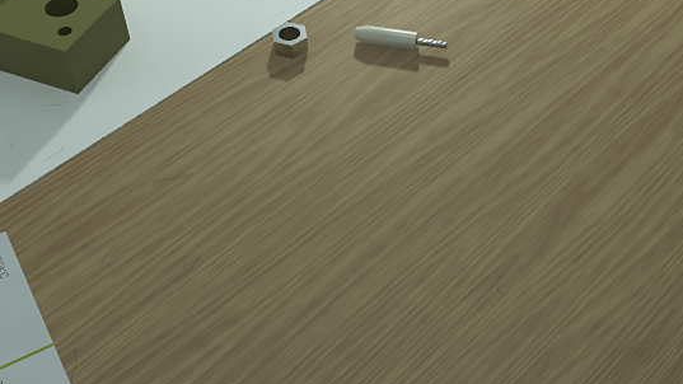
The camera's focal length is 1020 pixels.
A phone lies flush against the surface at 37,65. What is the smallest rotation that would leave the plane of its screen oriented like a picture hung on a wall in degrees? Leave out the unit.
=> 0
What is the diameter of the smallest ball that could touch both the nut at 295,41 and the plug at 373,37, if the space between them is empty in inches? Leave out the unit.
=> 1
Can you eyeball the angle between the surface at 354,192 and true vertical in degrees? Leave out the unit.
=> 90
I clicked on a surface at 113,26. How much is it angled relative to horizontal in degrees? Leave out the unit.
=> 90
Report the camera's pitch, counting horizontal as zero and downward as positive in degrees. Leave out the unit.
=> 48
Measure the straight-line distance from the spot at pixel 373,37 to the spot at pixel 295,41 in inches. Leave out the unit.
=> 2
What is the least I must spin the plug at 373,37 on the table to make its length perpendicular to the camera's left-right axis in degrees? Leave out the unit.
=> 72
